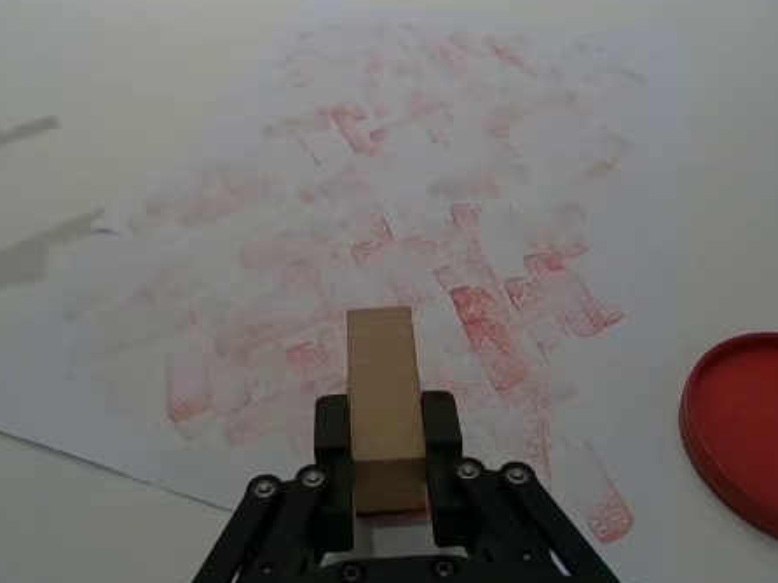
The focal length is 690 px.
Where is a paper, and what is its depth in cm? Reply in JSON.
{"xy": [461, 170], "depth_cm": 28.2}
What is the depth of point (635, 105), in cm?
31.4
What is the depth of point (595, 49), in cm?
35.0
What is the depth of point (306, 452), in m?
0.19
